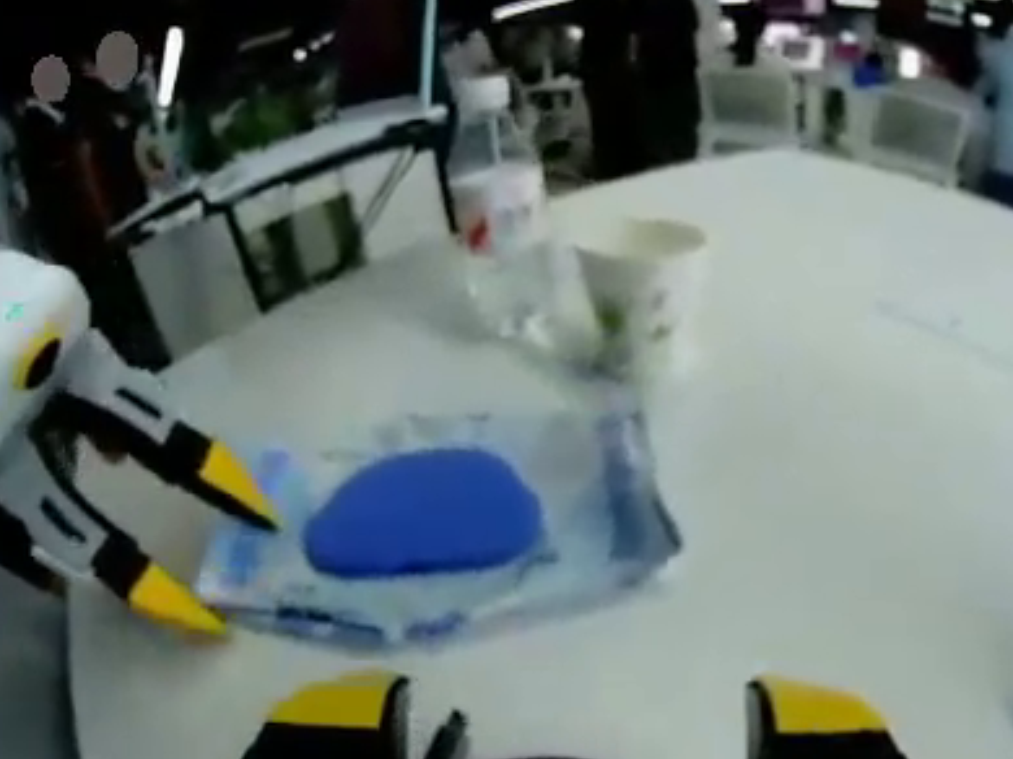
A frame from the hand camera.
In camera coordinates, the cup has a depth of 26 cm.
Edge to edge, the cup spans 6 cm.
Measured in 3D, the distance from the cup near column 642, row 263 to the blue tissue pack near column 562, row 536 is 14 cm.
